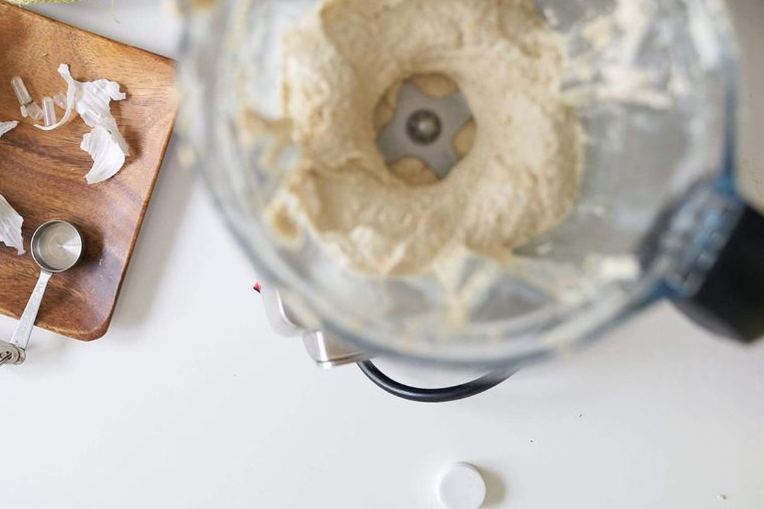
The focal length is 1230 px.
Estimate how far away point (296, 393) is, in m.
0.781
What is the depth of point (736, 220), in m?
0.547
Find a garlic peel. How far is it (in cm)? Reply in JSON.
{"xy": [66, 100], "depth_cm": 78.4}
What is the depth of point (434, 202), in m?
0.620
